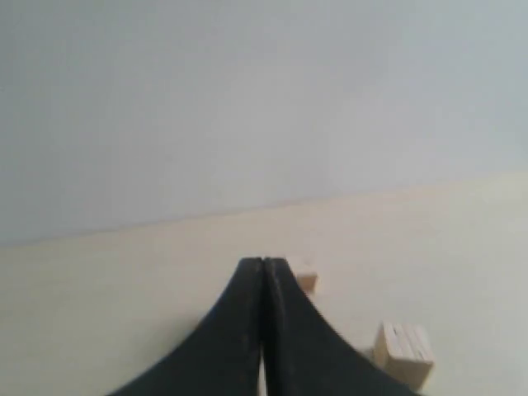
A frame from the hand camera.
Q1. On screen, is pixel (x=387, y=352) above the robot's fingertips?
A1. No

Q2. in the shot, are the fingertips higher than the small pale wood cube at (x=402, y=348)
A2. Yes

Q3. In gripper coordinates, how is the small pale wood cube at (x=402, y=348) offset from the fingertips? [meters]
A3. Right: 0.148 m, down: 0.251 m and forward: 0.247 m

